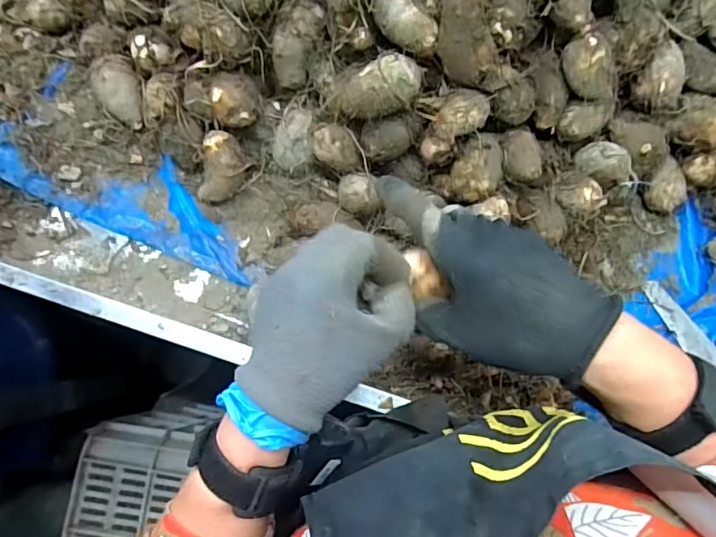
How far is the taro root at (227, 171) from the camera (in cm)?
49.2
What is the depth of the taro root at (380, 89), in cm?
41.4
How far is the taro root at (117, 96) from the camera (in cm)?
49.6
